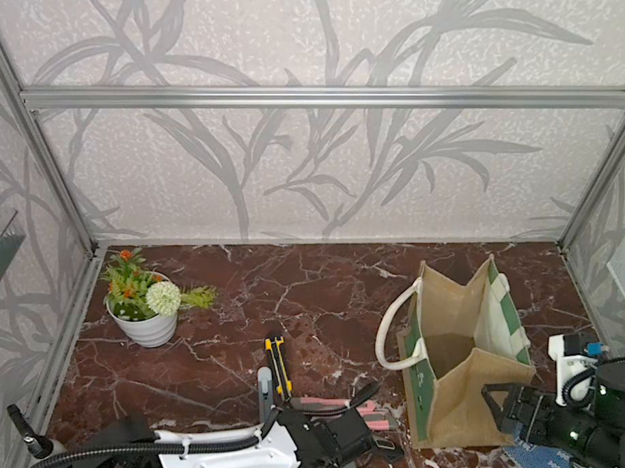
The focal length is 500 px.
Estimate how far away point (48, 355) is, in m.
1.08
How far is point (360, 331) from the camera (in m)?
1.07
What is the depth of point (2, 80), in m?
0.91
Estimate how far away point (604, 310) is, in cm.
114.3
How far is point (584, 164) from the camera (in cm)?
110.5
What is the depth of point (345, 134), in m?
1.05
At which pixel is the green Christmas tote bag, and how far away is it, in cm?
(449, 341), 101.8 cm
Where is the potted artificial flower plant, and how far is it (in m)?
(146, 304), 0.934 m
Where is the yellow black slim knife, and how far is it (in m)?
(283, 384), 0.981 m
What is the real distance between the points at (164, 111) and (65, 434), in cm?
64.6
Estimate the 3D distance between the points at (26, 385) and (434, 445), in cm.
81.0
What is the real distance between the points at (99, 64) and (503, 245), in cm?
97.5
